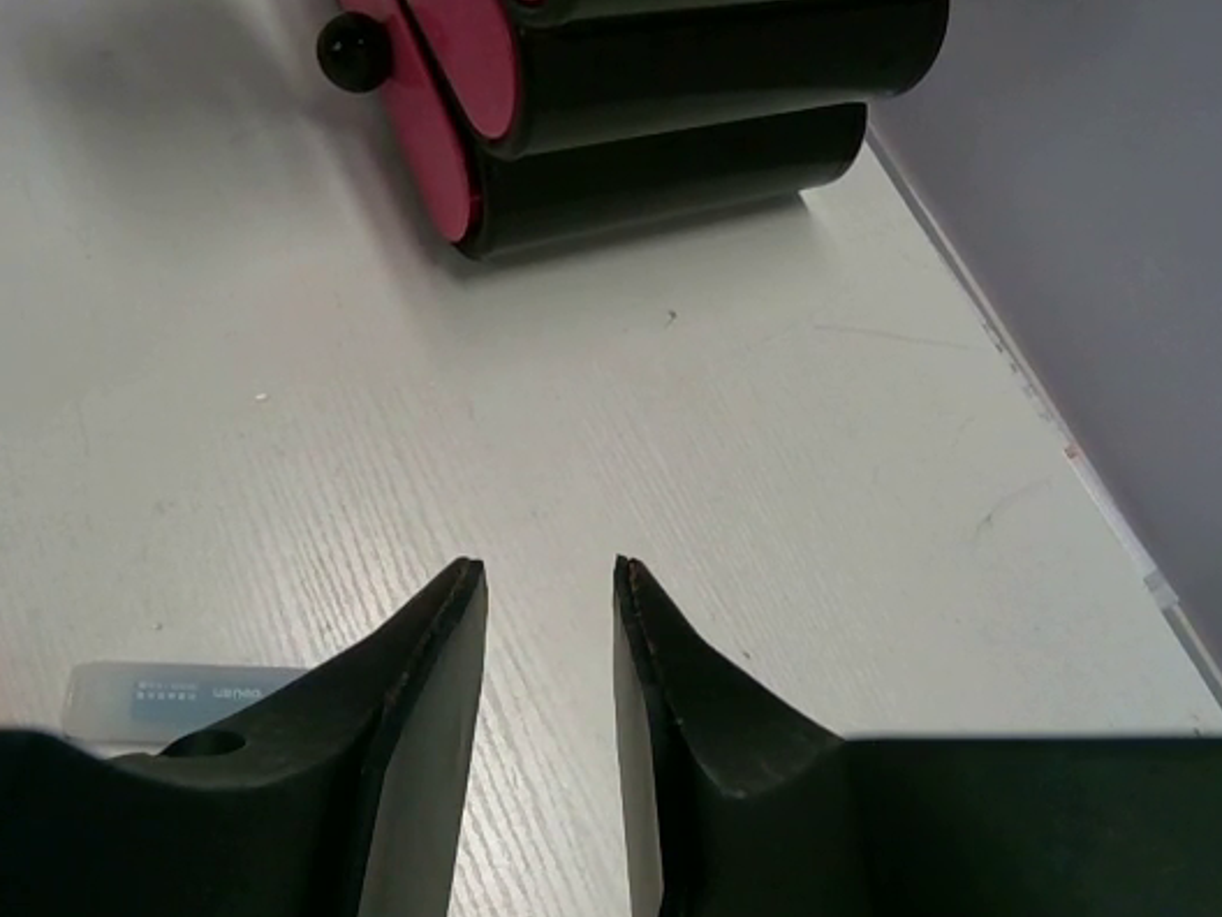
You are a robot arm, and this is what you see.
Question: Width across the black knob @ (350, 40), please. Roughly is fine. Reply in plain English.
Answer: Looks like 3 cm.

Question: distance camera the black knob @ (350, 40)
Roughly is fine. Reply in plain English.
Answer: Approximately 36 cm.

